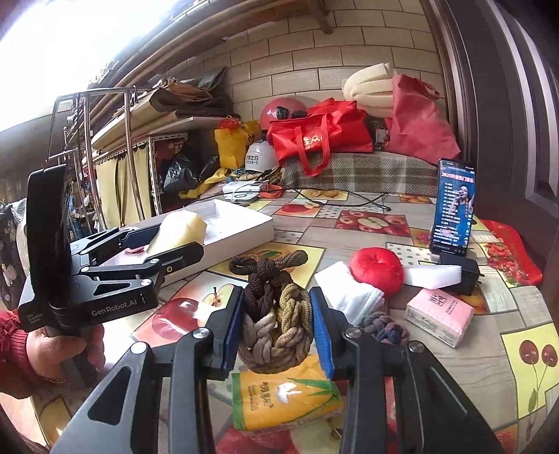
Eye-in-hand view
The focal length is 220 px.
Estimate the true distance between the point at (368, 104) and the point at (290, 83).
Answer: approximately 20.4 in
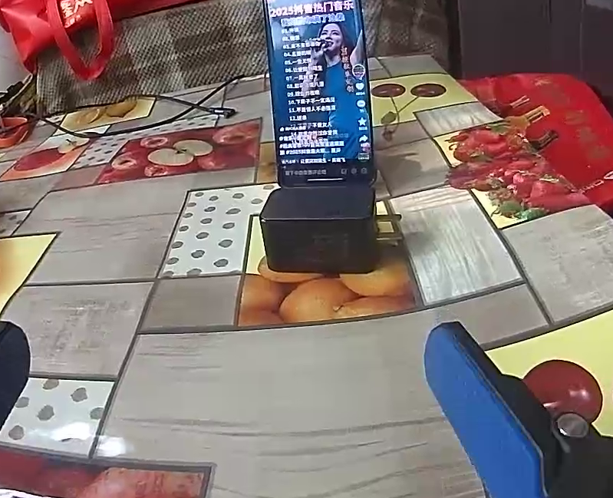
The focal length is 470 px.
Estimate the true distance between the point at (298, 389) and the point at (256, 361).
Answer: approximately 1.1 in
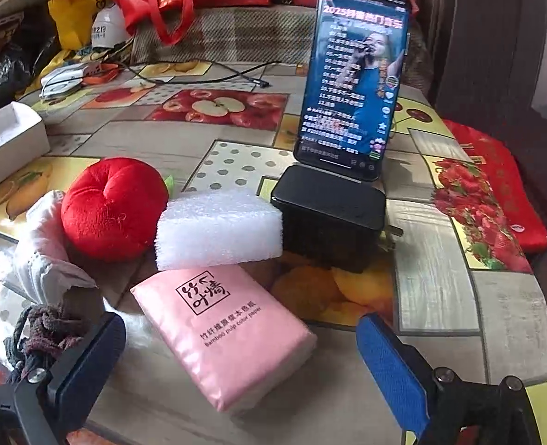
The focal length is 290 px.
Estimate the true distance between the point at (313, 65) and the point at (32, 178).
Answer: approximately 11.4 in
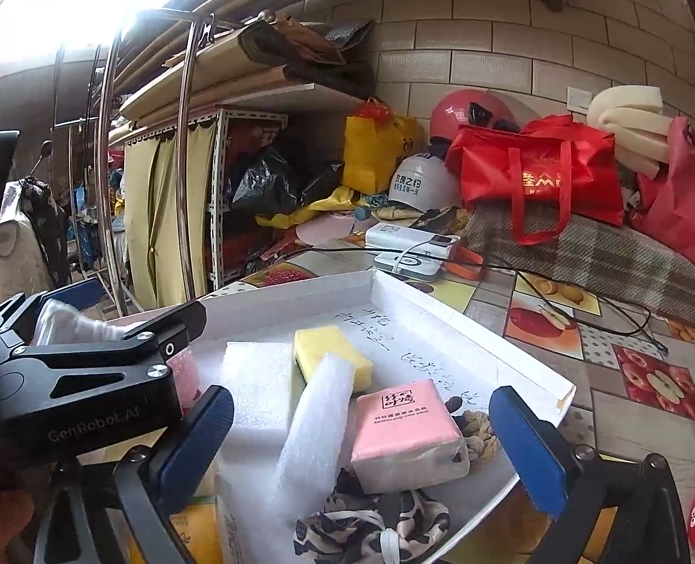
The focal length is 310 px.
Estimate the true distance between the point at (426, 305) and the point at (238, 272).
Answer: approximately 35.9 in
